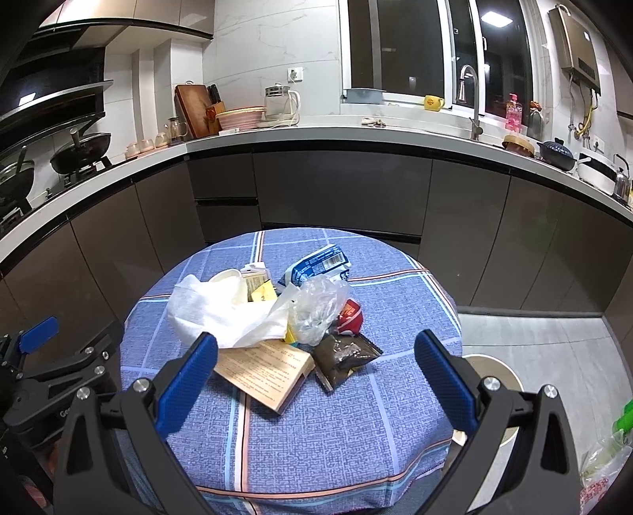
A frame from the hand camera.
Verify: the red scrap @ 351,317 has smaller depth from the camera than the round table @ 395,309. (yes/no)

Yes.

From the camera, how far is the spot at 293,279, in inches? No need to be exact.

14 inches.

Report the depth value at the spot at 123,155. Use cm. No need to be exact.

100 centimetres.

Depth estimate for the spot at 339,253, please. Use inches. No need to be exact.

15 inches.

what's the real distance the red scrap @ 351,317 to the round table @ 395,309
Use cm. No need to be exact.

12 centimetres.

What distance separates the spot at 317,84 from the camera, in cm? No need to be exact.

113 centimetres.

